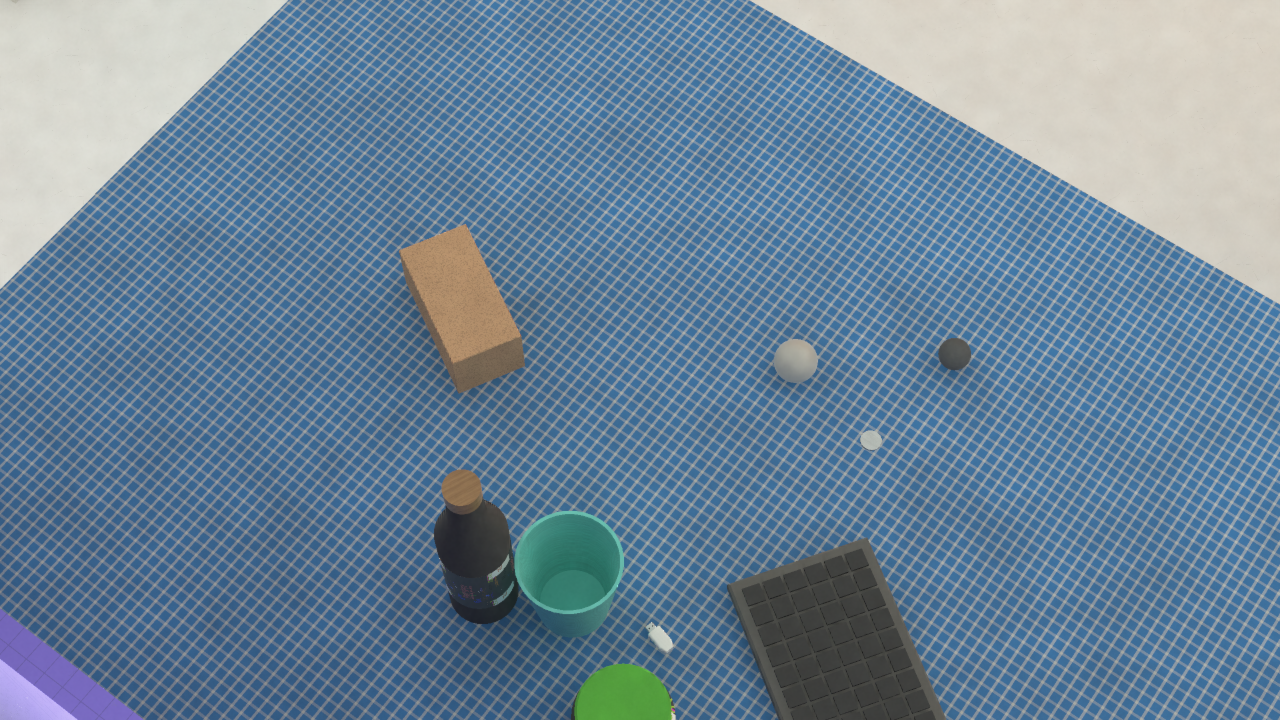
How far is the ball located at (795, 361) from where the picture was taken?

Approximately 169 cm.

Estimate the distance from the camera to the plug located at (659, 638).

Approximately 161 cm.

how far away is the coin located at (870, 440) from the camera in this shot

Approximately 170 cm.

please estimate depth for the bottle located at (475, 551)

Approximately 149 cm.

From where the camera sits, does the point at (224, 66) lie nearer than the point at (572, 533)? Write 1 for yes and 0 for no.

0

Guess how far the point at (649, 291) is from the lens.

Approximately 177 cm.

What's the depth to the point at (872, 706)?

Approximately 158 cm.

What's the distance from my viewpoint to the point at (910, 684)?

Approximately 158 cm.

